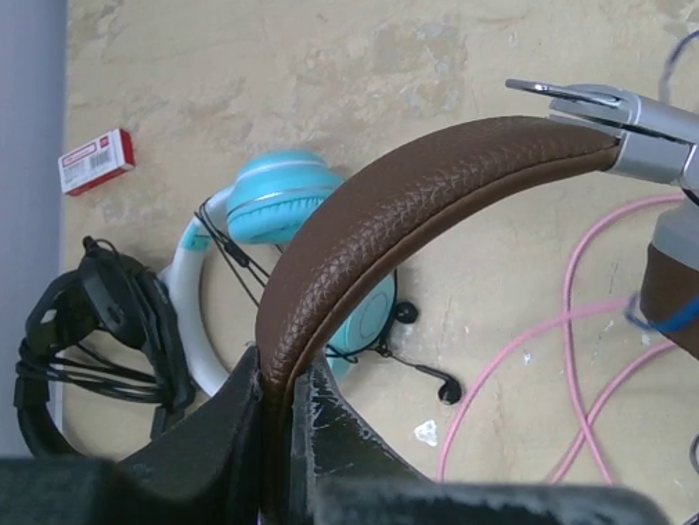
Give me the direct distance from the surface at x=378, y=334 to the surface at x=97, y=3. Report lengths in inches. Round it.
about 18 in
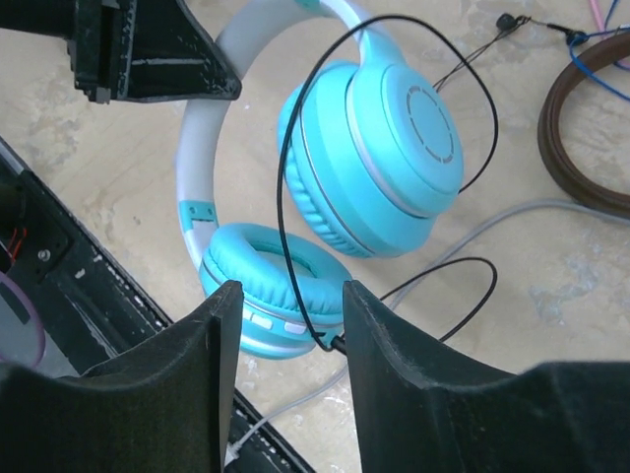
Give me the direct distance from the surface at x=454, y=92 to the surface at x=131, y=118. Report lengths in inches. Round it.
about 14 in
